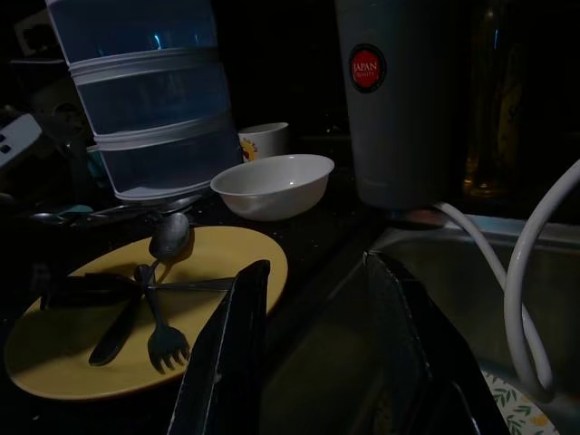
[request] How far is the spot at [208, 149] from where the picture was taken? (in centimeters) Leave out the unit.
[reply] 58.4
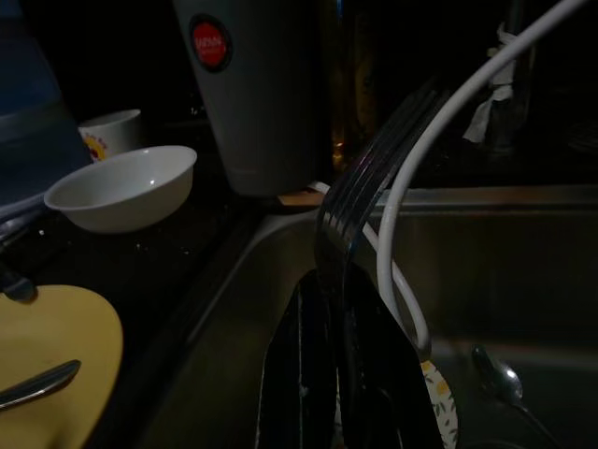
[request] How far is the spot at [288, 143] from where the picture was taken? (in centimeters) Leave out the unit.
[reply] 38.4
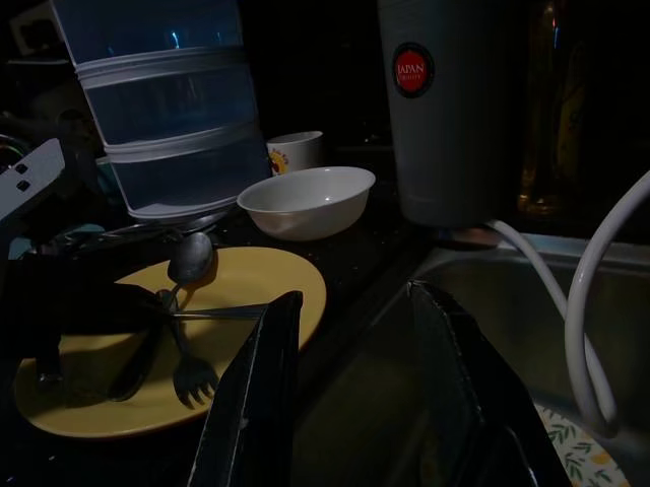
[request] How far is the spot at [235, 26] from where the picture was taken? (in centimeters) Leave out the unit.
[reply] 57.6
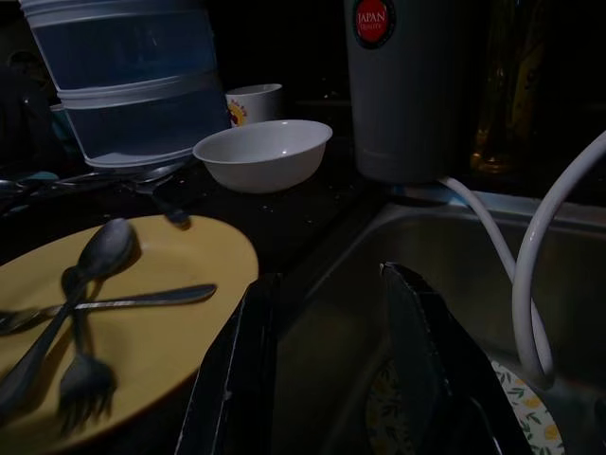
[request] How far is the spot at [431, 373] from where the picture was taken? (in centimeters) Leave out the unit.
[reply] 7.0
